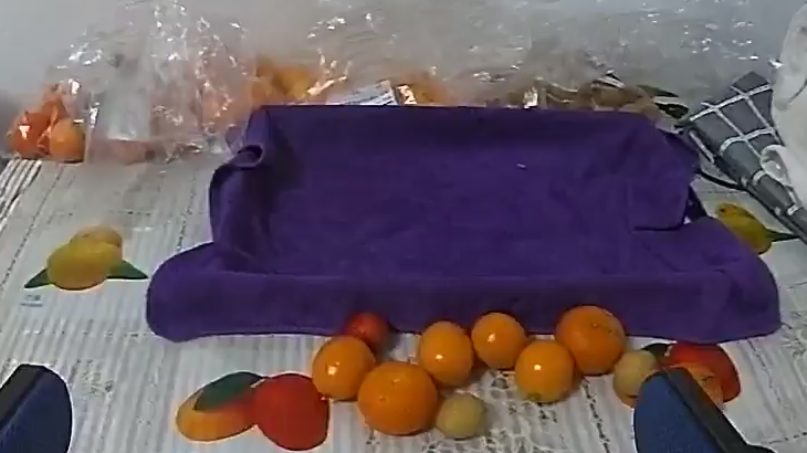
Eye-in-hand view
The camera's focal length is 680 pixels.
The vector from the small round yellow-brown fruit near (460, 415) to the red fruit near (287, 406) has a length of 92 millimeters.
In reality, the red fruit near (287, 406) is 40 millimeters wide.
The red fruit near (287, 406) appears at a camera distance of 350 millimeters.
